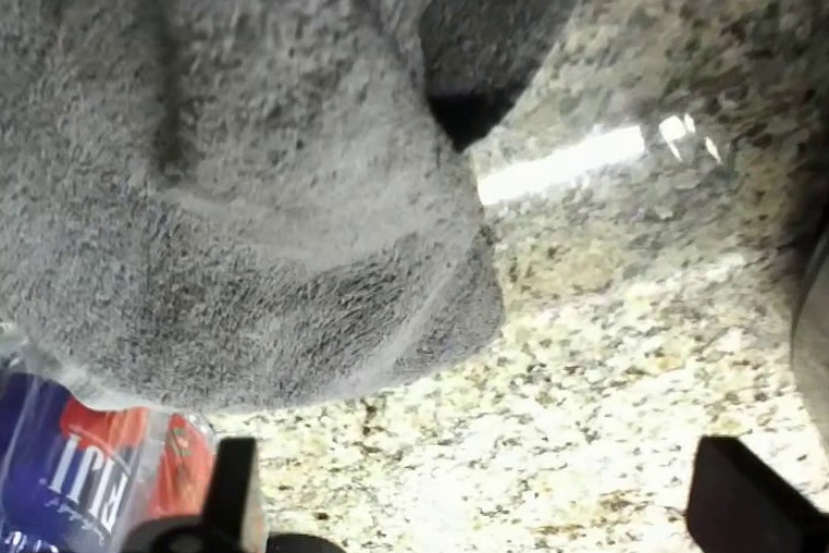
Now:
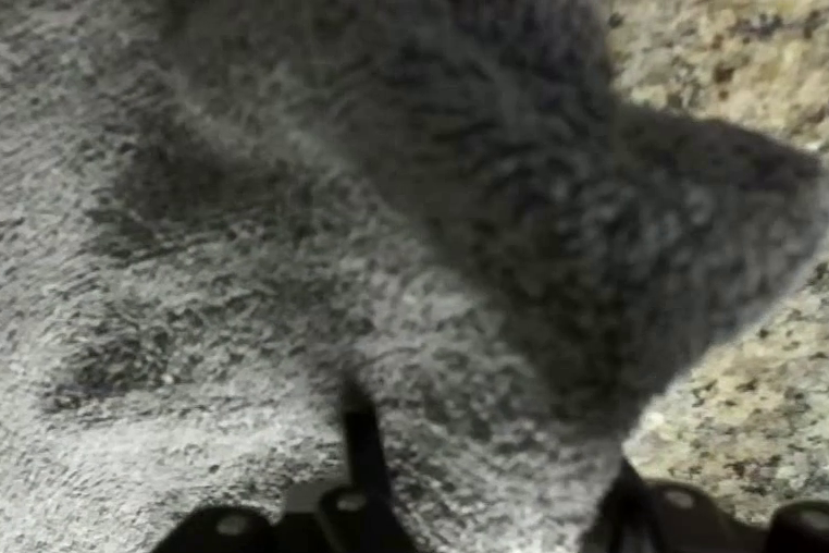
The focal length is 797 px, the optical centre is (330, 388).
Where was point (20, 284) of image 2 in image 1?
out of view
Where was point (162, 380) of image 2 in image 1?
out of view
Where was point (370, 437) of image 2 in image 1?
moved
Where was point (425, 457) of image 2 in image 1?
out of view
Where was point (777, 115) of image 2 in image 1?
out of view
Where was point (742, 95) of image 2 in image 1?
out of view
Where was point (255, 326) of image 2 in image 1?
out of view
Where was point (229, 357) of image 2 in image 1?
out of view
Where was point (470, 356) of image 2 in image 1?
out of view
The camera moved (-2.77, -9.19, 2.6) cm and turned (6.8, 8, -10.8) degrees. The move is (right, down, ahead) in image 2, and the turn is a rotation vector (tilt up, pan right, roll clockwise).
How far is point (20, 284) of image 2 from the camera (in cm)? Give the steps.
Match in image 1: out of view, so can't triangulate
Depth by eye ≈ 18.4 cm
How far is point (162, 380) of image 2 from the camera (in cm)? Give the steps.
Match in image 1: out of view, so can't triangulate
Depth by eye ≈ 18.1 cm
